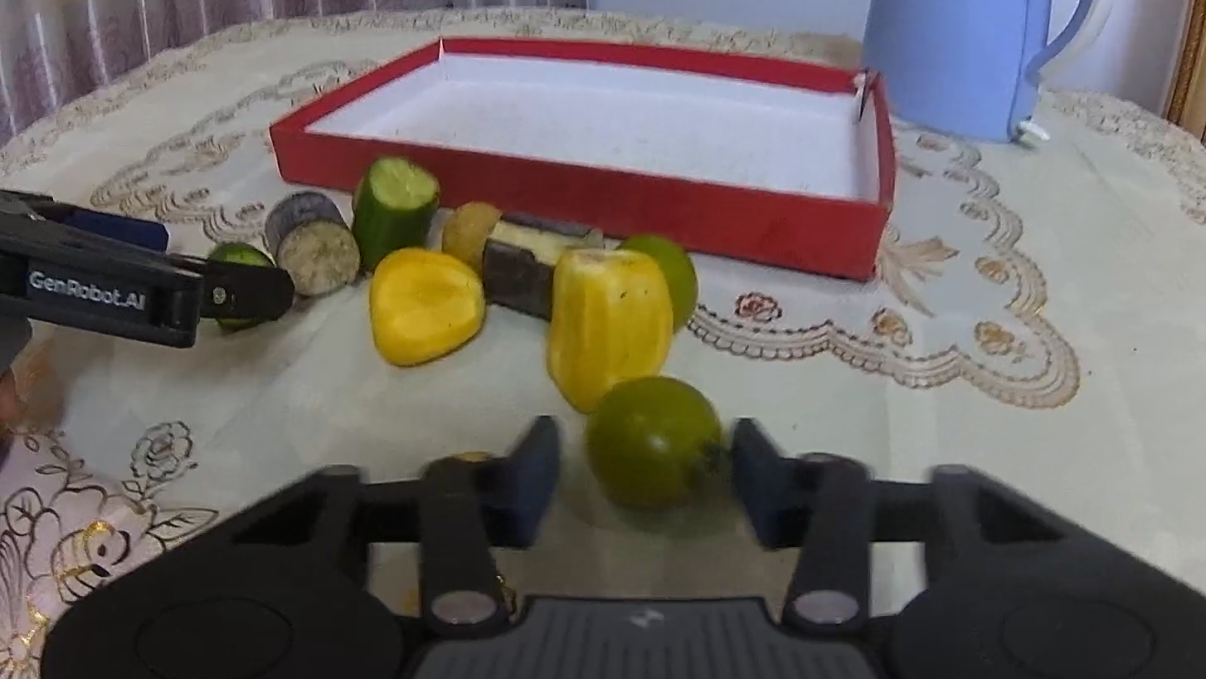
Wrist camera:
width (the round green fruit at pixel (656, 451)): 31 millimeters
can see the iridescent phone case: No
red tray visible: Yes
